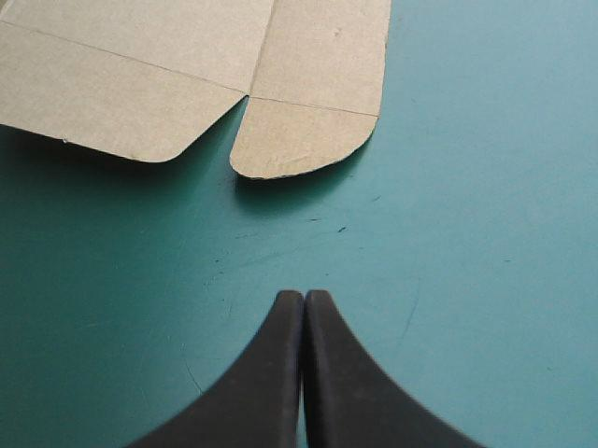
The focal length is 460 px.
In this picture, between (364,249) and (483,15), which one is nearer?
(364,249)

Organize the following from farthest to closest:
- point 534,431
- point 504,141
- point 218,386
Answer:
1. point 504,141
2. point 534,431
3. point 218,386

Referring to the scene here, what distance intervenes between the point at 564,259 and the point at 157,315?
245 millimetres

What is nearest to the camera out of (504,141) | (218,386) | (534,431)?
(218,386)

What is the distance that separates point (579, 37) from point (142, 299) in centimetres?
39.2

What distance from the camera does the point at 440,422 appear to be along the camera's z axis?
6.7 centimetres

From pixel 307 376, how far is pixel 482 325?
196mm

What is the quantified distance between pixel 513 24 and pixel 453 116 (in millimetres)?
119

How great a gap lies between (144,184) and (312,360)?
0.798ft

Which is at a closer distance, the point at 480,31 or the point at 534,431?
the point at 534,431

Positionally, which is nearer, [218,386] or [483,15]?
[218,386]

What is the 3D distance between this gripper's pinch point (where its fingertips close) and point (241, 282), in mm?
155

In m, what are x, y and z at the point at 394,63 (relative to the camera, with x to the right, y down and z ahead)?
(0.076, -0.110, 0.366)

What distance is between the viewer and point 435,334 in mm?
260

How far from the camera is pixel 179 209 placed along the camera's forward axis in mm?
297

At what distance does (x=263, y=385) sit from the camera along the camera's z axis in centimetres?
7.6

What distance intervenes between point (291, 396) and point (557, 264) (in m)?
0.262

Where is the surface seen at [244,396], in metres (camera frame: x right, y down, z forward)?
(-0.008, 0.030, 0.072)

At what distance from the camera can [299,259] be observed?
11.07 inches

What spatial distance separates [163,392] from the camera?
9.57 inches

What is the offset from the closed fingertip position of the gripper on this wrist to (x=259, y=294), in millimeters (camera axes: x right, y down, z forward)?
(-24, 22, 147)

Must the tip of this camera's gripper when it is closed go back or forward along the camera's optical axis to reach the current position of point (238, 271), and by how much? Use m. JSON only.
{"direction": "forward", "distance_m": 0.154}

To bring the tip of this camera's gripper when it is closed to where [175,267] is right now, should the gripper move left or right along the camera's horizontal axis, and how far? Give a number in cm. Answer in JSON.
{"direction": "left", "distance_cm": 7.5}

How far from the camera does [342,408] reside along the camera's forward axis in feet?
0.228

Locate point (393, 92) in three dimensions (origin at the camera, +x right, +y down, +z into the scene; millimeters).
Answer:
(72, -83, 350)

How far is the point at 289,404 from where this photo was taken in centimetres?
7.1

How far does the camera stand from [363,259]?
28.1cm
